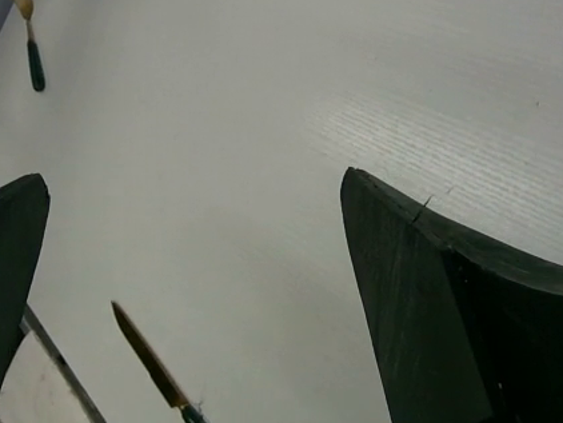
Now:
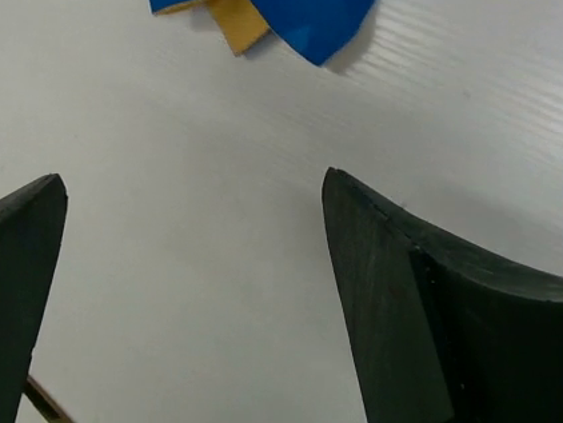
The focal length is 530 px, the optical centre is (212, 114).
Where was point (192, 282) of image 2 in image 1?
[302, 257]
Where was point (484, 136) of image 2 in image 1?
[558, 128]
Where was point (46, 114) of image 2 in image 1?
[202, 126]
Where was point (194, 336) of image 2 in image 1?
[298, 306]
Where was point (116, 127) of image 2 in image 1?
[256, 133]
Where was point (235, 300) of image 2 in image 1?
[337, 272]
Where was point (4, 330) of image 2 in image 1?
on the gripper
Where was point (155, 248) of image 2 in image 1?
[274, 229]
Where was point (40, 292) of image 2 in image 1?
on the gripper
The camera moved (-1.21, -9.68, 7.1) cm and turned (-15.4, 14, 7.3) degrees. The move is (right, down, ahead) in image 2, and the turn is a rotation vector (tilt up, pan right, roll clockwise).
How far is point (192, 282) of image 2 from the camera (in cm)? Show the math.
In image 1: (302, 257)
Lens distortion: small
Corrected for the turn = (302, 257) rotated by (15.4, -14, -7.3) degrees = (178, 106)
Shift in y = 106 − 282 = -176 px
Pixels from centre = 106 − 114 = -8 px
Depth = (focal length × move down − pixels from centre × move ahead) / shift = (530 × (-9.68) − (-8) × 7.1) / (-176) = (-5130.4 − (-56.8)) / (-176) = -5073.6 / (-176) = 28.8 cm
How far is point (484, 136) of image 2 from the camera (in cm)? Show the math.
In image 1: (558, 128)
Lens distortion: small
Corrected for the turn = (558, 128) rotated by (15.4, -14, -7.3) degrees = (395, -44)
Shift in y = -44 − 136 = -180 px
Pixels from centre = -44 − 114 = -158 px
Depth = (focal length × move down − pixels from centre × move ahead) / shift = (530 × (-9.68) − (-158) × 7.1) / (-180) = (-5130.4 − (-1121.8)) / (-180) = -4008.6 / (-180) = 22.3 cm
